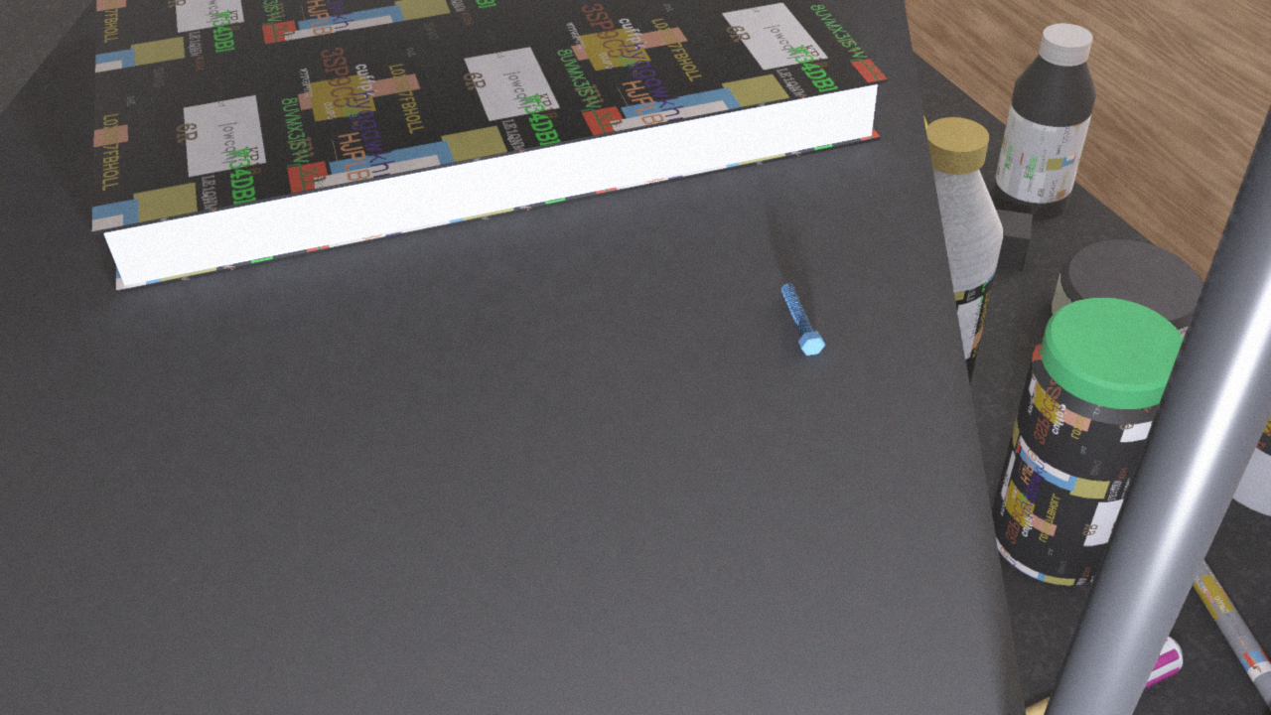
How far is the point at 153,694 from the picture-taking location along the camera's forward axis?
0.218m

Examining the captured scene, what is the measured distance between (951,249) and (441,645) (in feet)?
1.480

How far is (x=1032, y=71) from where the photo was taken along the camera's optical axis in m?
0.800

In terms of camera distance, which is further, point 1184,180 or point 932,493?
point 1184,180

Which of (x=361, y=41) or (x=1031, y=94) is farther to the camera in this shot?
(x=1031, y=94)

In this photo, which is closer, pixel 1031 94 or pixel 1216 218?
pixel 1031 94

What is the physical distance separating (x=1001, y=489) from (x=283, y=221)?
437 millimetres

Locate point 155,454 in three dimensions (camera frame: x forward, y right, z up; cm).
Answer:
(26.0, -10.0, -2.0)

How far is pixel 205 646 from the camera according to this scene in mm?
225

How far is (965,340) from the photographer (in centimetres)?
66.2

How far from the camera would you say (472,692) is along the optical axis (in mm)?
217

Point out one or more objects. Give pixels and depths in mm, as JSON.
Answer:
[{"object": "bottle", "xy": [1047, 126], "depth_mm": 803}, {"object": "jar", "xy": [1080, 435], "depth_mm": 558}]

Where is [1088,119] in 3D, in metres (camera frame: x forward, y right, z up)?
(0.809, 0.293, 0.154)

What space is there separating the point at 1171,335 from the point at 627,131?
0.349 meters

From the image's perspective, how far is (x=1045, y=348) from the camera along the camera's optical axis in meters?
0.563

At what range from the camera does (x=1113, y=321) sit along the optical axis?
566 mm

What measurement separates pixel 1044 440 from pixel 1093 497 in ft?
0.120

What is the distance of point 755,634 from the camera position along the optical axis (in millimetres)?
224
